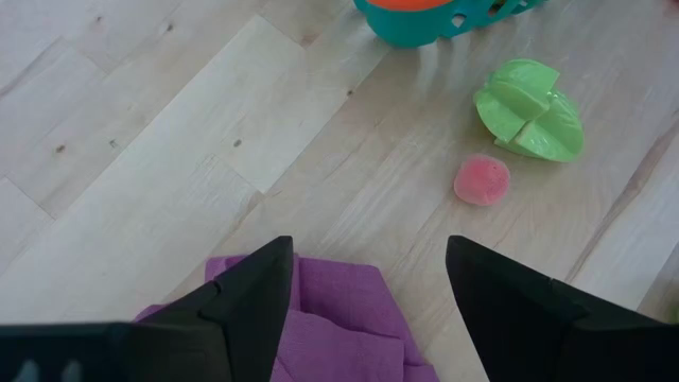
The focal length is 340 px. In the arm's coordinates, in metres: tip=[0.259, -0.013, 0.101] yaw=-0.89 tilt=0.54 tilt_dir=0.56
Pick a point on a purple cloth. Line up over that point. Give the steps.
Purple cloth: pixel (318, 329)
Spot straight below the gripper: (346, 256)
Offset right in the image ≈ -0.018 m
Offset up in the image ≈ -0.035 m
Image right, in the arm's axes = (cos(yaw), sin(yaw)) = (cos(-0.89), sin(-0.89)) = (0.629, -0.777)
Image up, in the arm's axes = (-sin(yaw), cos(yaw)) = (0.777, 0.629)
Move = offset right · image right + offset up · image up = -0.018 · (0.629, -0.777) + (-0.035) · (0.777, 0.629) = (-0.039, -0.008) m
Target = tip + move = (0.259, -0.013) + (-0.039, -0.008) = (0.220, -0.021) m
Distance to move = √((-0.039)² + (-0.008)²) = 0.040 m
Lined up before moving (within 0.02 m)? 0.040 ≥ 0.02, so no
